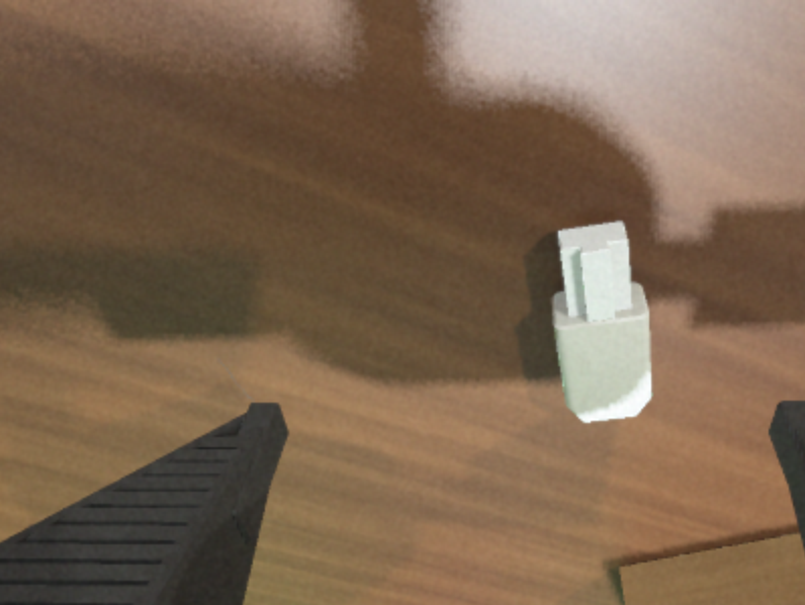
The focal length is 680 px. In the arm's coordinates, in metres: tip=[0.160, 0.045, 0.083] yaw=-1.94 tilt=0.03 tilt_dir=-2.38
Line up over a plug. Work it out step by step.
Plug: pixel (601, 326)
Going straight down, the gripper lands at: (520, 305)
Error right in the picture ~ 0.015 m
Error up in the picture ~ 0.004 m
Picture right, in the arm's axes = (cos(yaw), sin(yaw)) = (cos(-1.94), sin(-1.94)) = (-0.361, -0.933)
Picture up, in the arm's axes = (-sin(yaw), cos(yaw)) = (0.933, -0.361)
Move = error right * picture right + error up * picture up = 0.015 * (-0.361, -0.933) + 0.004 * (0.933, -0.361) = (-0.002, -0.015) m
Goal = tip + move = (0.160, 0.045) + (-0.002, -0.015) = (0.158, 0.030) m
Distance to move = sqrt((-0.002)**2 + (-0.015)**2) = 0.015 m
Lined up before moving (within 0.02 m)? 0.015 < 0.02, so yes
